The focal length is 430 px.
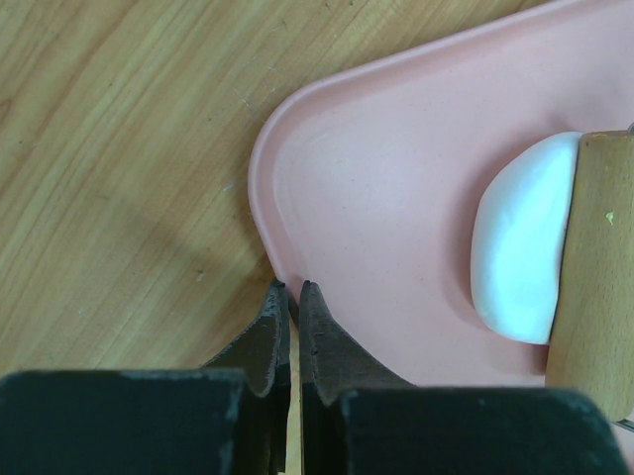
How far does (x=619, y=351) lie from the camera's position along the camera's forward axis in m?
0.15

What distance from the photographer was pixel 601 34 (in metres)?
0.17

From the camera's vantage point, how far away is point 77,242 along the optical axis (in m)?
0.14

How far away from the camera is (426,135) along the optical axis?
15.7 cm

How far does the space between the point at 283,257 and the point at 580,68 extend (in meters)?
0.13

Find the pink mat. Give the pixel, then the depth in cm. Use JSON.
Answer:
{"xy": [388, 179], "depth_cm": 15.7}

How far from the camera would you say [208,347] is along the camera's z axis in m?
0.15

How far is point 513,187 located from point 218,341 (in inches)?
4.70

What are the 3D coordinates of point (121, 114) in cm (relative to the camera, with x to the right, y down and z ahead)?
(-6.2, -3.9, 13.4)

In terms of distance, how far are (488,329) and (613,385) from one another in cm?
4.6

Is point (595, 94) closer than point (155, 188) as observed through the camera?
No

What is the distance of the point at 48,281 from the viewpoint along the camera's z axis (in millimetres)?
137

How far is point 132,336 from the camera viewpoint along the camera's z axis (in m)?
0.15

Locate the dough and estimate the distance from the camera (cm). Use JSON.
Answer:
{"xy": [517, 247], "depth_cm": 15.4}

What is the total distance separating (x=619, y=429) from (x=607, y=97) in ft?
0.51

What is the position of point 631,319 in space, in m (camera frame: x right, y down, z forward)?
(0.110, 0.029, 0.152)

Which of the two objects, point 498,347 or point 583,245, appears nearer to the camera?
point 583,245

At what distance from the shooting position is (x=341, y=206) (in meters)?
0.15

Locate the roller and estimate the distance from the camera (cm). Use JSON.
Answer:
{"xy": [621, 267], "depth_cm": 14.7}
